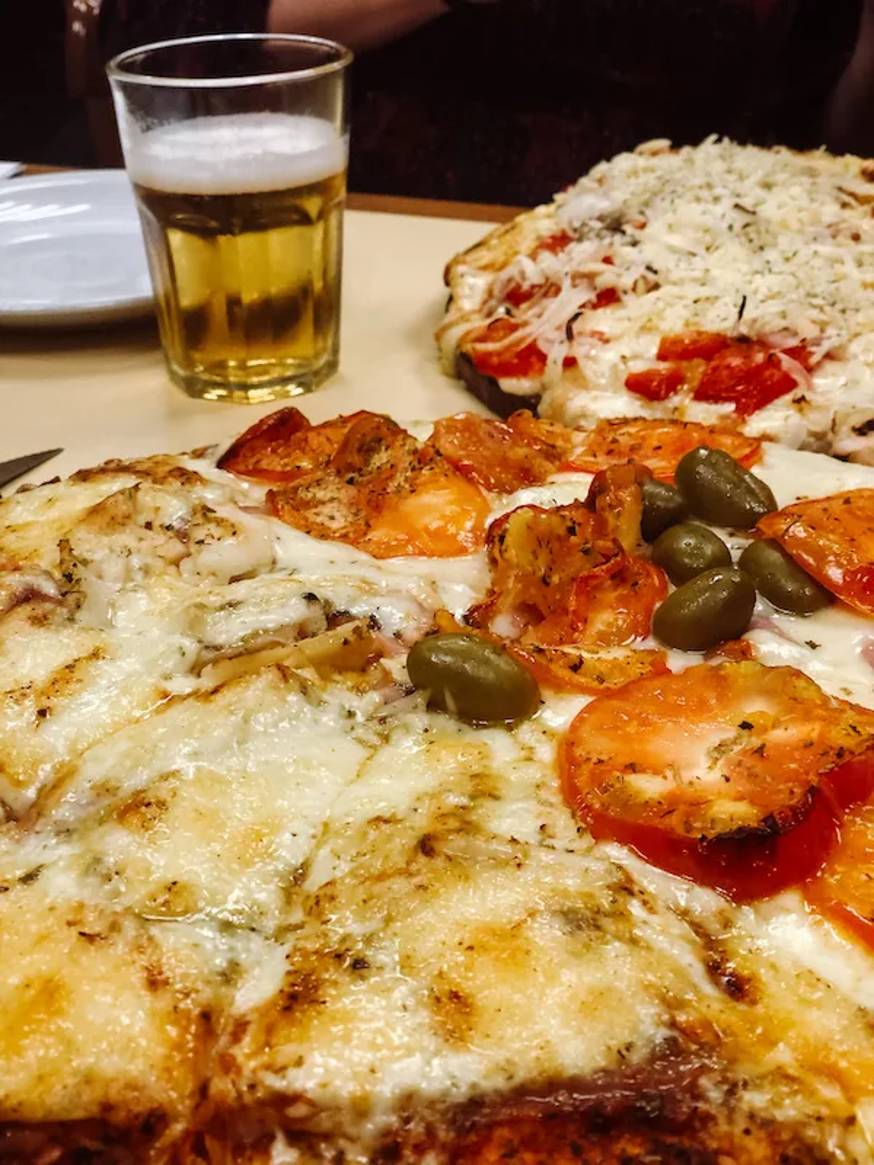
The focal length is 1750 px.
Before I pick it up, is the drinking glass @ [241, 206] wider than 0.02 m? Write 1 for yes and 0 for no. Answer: 1
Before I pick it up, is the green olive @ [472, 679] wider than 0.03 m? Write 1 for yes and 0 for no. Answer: 0
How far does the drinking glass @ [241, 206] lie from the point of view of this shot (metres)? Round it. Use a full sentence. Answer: In this image, the depth of the drinking glass @ [241, 206] is roughly 0.45 m.
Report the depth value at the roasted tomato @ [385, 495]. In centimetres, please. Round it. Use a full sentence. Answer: From the viewpoint of this photo, the roasted tomato @ [385, 495] is 37 cm away.
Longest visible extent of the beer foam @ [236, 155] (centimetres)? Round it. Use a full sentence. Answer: End to end, the beer foam @ [236, 155] spans about 5 cm.
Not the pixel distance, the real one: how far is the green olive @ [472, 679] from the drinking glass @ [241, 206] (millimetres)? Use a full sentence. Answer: The drinking glass @ [241, 206] lies at a distance from the green olive @ [472, 679] of about 188 mm.
